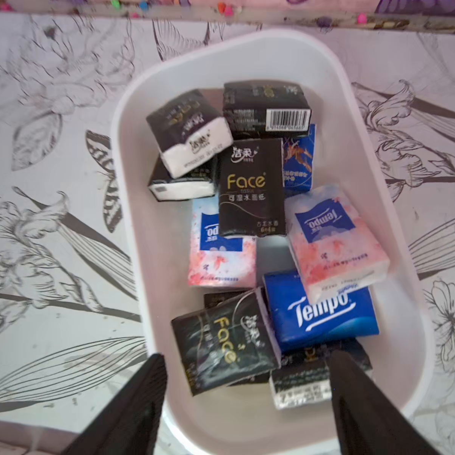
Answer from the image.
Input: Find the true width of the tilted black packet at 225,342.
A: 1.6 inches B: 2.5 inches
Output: B
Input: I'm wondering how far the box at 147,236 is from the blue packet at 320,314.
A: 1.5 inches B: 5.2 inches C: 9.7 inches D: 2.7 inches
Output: B
